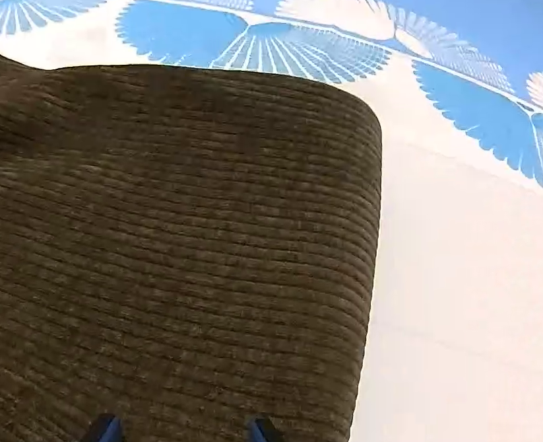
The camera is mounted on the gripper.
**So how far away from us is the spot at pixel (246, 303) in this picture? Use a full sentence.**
The depth at the spot at pixel (246, 303) is 0.178 meters.

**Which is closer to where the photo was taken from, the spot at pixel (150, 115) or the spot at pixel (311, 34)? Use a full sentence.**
Out of the spot at pixel (150, 115) and the spot at pixel (311, 34), closest to the camera is the spot at pixel (150, 115).

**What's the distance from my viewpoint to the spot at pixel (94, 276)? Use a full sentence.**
The camera sees the spot at pixel (94, 276) at a depth of 0.180 meters.

